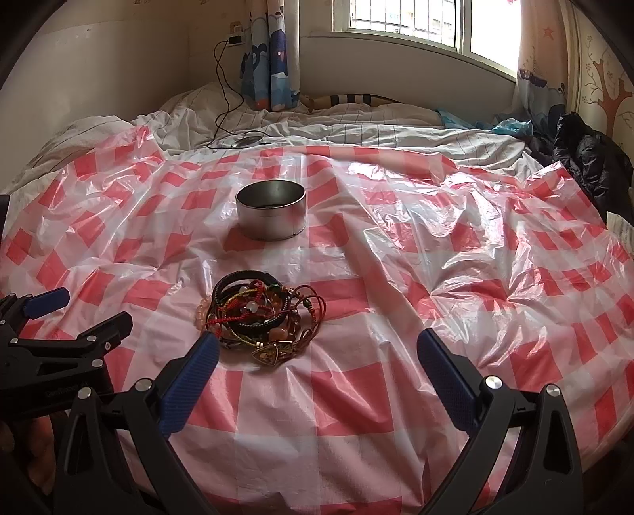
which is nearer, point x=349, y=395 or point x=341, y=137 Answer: Point x=349, y=395.
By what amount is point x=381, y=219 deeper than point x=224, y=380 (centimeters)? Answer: 17 cm.
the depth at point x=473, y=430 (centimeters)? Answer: 5 cm.
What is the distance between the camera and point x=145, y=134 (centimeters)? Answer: 43 cm.
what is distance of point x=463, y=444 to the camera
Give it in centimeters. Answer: 12 cm.
